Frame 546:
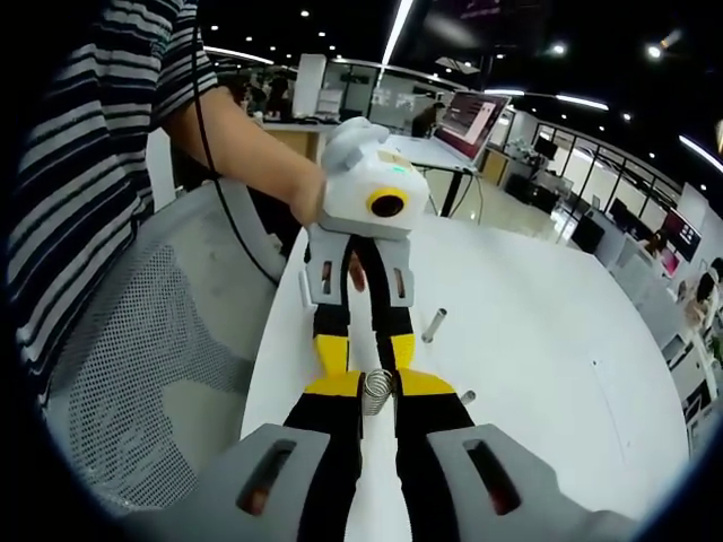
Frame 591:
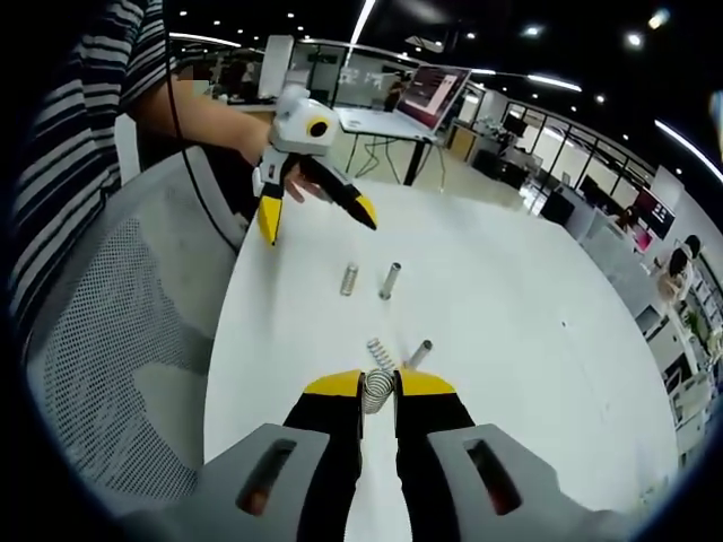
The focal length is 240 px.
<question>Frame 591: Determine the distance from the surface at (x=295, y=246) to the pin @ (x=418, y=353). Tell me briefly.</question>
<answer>It comes to 252 millimetres.</answer>
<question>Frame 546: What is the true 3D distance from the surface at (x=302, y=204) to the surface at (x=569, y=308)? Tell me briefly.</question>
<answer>About 604 millimetres, straight-line.</answer>
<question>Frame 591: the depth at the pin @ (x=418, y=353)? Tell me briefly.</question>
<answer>223 millimetres or so.</answer>
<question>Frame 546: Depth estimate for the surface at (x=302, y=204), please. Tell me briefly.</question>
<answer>Roughly 211 millimetres from the viewpoint.</answer>
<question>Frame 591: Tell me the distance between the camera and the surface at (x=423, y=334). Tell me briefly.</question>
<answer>About 294 millimetres from the camera.</answer>
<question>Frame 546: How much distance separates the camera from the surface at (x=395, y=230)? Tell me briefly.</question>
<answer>About 188 millimetres.</answer>
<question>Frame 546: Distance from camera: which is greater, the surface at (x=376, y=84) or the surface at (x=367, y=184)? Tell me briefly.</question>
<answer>Probably the surface at (x=376, y=84).</answer>
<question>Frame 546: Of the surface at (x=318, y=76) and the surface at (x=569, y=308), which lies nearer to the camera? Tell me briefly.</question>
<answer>The surface at (x=569, y=308) is in front.</answer>
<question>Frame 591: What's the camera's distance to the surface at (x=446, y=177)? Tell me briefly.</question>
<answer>Around 3407 millimetres.</answer>
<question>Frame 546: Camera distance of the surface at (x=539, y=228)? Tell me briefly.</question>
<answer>Its depth is about 3155 millimetres.</answer>
